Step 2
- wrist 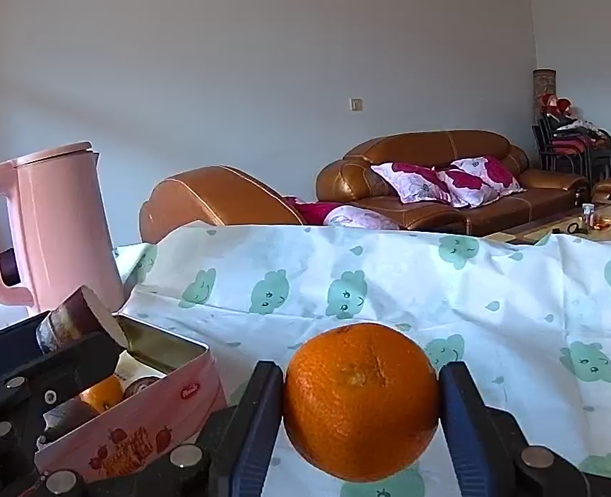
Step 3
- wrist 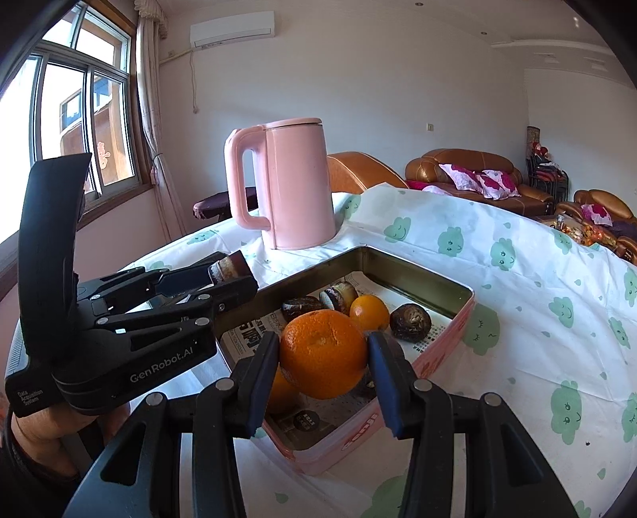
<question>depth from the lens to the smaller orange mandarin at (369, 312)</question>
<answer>0.7 ft</answer>
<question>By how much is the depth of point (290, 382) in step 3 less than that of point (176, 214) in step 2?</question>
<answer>4.9 ft</answer>
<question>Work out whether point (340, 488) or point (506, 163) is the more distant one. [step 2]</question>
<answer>Point (506, 163)</answer>
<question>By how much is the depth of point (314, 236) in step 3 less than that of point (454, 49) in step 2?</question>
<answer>9.9 ft</answer>
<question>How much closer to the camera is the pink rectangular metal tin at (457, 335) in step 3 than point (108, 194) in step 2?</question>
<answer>7.0 ft</answer>
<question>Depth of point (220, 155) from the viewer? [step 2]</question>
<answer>8.6 ft</answer>
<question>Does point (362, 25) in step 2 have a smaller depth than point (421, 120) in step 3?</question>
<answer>No</answer>
